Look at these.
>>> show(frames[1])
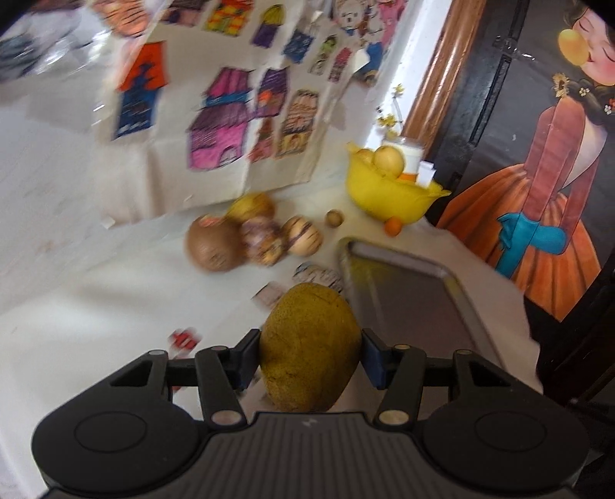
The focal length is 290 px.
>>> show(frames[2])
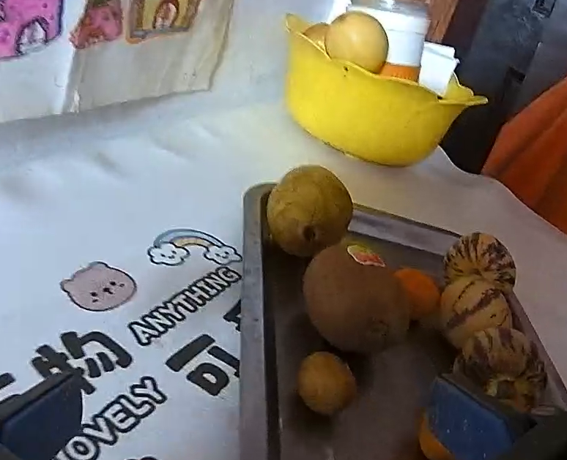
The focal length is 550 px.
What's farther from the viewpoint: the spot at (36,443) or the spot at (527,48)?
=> the spot at (527,48)
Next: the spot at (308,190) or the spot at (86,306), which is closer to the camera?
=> the spot at (86,306)
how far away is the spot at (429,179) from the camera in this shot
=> 55.9 centimeters
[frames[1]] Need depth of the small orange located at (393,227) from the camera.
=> 47.6 centimeters
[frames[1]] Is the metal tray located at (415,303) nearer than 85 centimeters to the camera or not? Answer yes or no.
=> yes
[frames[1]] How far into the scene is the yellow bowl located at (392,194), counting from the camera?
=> 46.0 centimeters
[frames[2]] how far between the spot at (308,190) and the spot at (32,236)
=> 16.3 centimeters
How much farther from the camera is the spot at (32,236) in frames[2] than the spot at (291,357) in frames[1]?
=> 16.1 centimeters
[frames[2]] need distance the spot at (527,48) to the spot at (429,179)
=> 36.4 centimeters
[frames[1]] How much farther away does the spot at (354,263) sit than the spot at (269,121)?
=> 6.2 centimeters
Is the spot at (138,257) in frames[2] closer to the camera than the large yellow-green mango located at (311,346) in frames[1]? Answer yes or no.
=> no
